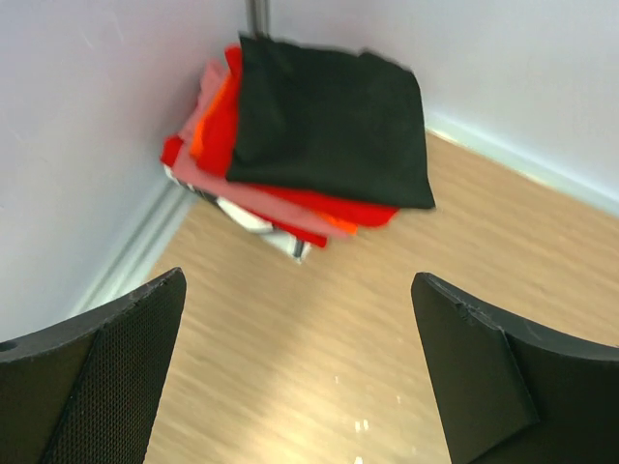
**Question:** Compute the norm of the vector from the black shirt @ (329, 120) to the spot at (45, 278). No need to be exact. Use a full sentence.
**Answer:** The segment joining the black shirt @ (329, 120) and the spot at (45, 278) has a length of 0.38 m.

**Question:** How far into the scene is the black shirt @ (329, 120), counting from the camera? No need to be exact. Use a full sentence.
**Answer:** From the viewpoint of this photo, the black shirt @ (329, 120) is 0.42 m away.

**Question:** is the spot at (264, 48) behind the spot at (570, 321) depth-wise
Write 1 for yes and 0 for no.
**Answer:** 0

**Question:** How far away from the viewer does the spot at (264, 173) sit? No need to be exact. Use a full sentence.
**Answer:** The spot at (264, 173) appears at a camera distance of 0.39 m.

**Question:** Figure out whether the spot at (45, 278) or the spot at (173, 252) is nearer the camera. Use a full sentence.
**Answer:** Of the spot at (173, 252) and the spot at (45, 278), the one in front from the camera's view is the spot at (45, 278).

